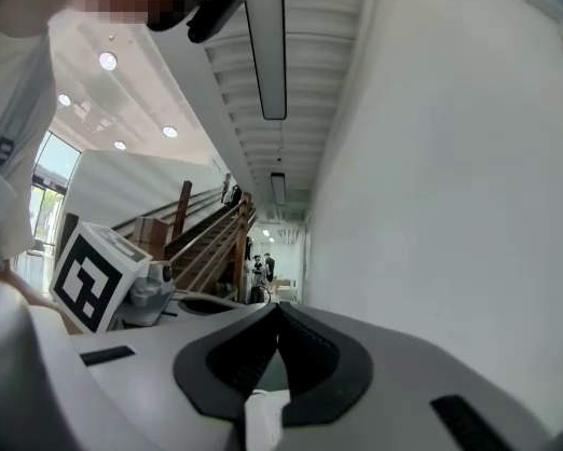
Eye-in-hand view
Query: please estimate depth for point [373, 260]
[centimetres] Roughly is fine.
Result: 70
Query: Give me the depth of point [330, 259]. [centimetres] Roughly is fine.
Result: 150
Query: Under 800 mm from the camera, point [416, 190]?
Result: yes
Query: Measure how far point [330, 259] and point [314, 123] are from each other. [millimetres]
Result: 1430
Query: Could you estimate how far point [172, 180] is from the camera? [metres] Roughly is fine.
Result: 2.78
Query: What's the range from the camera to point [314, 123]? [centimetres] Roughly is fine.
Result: 158
